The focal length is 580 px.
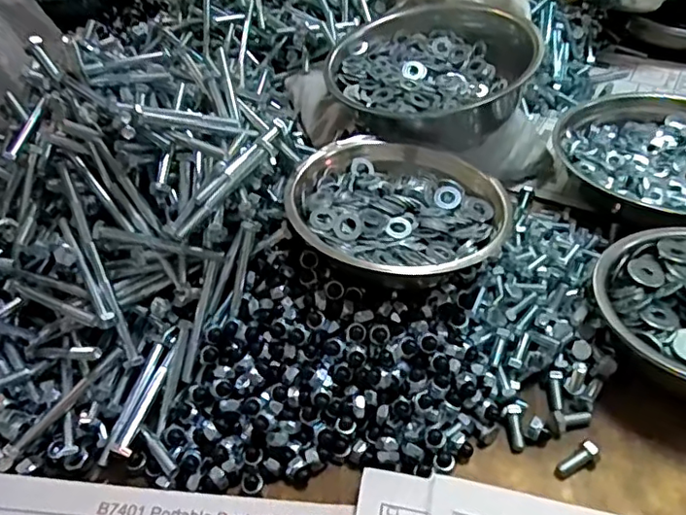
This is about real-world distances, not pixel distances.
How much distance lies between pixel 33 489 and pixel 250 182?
28.1cm

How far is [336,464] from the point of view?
1.437 feet

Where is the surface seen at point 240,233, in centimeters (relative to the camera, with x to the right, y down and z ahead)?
(-8.4, -2.0, 48.1)

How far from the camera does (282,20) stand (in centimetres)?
75.2

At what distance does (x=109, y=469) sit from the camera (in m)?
0.440

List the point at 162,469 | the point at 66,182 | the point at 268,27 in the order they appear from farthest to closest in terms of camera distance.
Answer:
the point at 268,27 → the point at 66,182 → the point at 162,469

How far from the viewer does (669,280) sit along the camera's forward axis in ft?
1.565

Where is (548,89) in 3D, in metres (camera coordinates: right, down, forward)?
(0.276, -0.225, 0.784)

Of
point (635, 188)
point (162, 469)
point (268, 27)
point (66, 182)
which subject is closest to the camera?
point (162, 469)

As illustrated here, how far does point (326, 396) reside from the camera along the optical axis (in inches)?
17.12

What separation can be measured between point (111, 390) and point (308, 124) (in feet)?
1.207

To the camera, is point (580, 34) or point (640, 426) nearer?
point (640, 426)

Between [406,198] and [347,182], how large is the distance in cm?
5.6

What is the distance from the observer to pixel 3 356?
0.473 m

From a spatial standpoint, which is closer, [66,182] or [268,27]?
[66,182]

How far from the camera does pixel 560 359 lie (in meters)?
0.482

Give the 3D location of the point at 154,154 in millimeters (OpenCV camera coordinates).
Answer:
(-154, -84, 480)

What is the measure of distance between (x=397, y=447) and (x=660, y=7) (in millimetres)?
786

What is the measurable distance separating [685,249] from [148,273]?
17.95 inches

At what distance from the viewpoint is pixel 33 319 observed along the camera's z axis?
1.680 ft

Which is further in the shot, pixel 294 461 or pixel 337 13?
pixel 337 13

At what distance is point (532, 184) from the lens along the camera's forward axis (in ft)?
2.202

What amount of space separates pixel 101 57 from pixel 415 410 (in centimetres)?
40.6
